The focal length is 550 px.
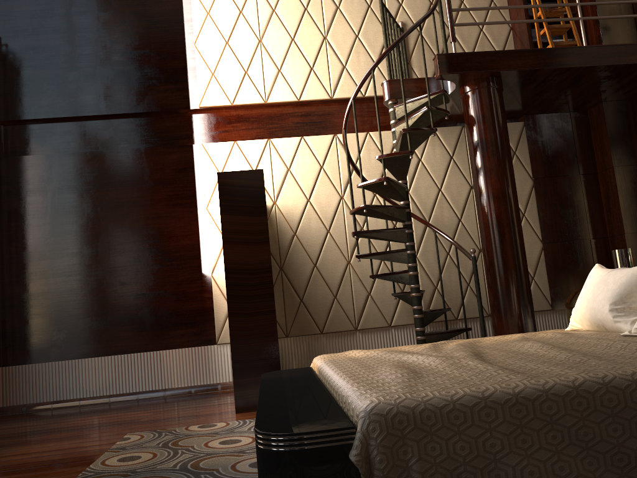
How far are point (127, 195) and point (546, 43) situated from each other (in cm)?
404

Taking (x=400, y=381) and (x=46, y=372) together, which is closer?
(x=400, y=381)

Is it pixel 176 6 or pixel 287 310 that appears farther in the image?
pixel 176 6

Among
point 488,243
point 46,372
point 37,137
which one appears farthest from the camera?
point 37,137

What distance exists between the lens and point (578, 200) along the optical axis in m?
5.12

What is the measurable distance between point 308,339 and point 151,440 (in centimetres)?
207

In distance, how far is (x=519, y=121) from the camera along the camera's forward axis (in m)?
5.27

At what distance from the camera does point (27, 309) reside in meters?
4.61

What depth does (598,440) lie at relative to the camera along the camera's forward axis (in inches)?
50.2

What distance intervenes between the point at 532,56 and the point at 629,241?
6.35 ft

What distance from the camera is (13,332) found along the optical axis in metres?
4.58

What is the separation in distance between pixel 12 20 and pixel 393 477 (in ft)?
17.4

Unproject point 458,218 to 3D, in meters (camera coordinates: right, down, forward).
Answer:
(1.28, -0.19, 5.02)

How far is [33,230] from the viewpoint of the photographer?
15.4ft

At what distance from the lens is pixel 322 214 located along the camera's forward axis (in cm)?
490

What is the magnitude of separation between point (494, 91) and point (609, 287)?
2.35 m

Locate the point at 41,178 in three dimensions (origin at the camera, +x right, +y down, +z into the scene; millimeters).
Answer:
(-2391, -523, 4760)

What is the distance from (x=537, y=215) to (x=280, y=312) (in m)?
2.52

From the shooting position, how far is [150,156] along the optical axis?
4.87 metres

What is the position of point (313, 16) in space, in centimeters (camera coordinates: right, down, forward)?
(-4, -207, 514)

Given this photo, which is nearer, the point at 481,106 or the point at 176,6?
the point at 481,106

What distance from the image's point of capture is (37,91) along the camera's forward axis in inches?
191

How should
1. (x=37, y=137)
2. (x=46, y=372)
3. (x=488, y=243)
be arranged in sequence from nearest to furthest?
1. (x=488, y=243)
2. (x=46, y=372)
3. (x=37, y=137)
